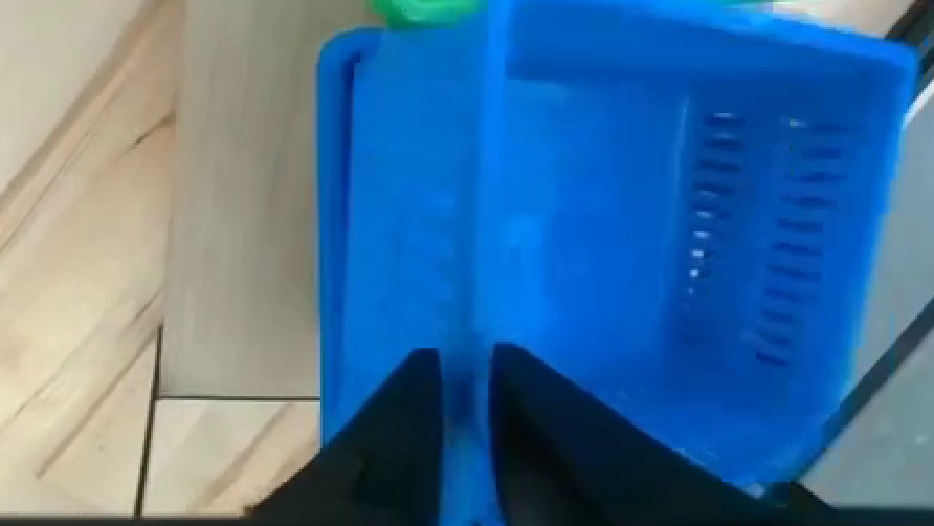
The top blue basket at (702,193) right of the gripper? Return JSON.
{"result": true}
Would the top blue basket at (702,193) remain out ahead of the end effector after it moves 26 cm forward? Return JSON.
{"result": false}
